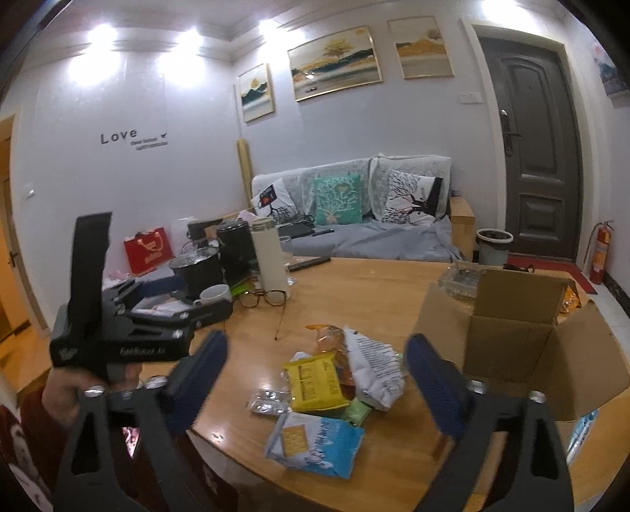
### Measure the yellow packet @ (315,382) to the blue cracker packet @ (315,437), straight line.
1. 9.1cm
2. 15.4cm
1

### How far does the white bag @ (372,364) lie from the point of view of this shot?
1. 49.2cm
2. 30.3cm
2

### The blue cracker packet @ (315,437) — depth?
1. 16.1cm
2. 22.5cm
2

### The yellow packet @ (315,382) is it farther from camera than the spot at (360,101)?
1. No
2. Yes
1

